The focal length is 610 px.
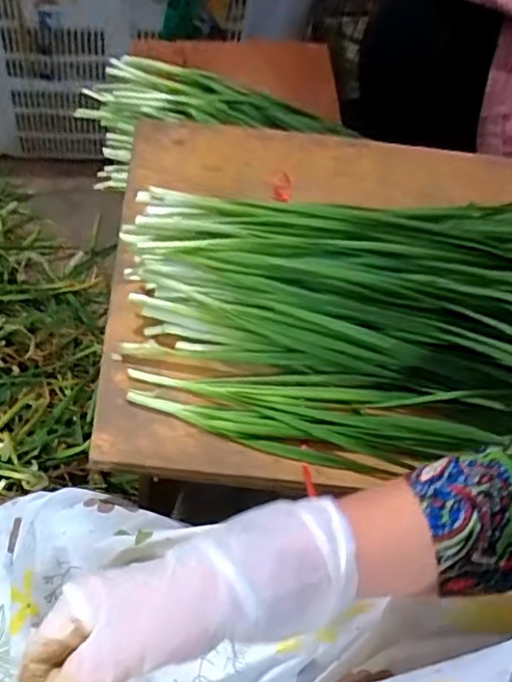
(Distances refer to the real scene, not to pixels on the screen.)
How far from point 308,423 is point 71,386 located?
0.521m

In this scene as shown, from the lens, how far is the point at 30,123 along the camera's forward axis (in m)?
1.199

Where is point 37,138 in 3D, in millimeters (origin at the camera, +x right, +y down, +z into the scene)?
(-414, -351, 1224)

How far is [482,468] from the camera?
326 millimetres

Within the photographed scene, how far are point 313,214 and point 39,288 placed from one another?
658 mm

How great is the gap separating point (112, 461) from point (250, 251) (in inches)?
7.52

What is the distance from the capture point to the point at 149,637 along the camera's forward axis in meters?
0.248

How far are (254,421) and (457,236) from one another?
218 mm

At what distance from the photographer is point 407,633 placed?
1.227 ft

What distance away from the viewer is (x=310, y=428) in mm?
510

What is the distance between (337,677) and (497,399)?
271 millimetres

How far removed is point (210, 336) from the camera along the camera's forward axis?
53.6cm

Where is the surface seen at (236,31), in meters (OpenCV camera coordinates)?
(-0.052, -0.433, 1.113)

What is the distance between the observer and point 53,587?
0.463m

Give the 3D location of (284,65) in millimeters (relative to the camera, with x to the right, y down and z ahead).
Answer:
(19, -353, 1029)

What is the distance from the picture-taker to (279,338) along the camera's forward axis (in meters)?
0.531

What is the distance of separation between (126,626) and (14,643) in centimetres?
32.1

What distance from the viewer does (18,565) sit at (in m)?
0.511
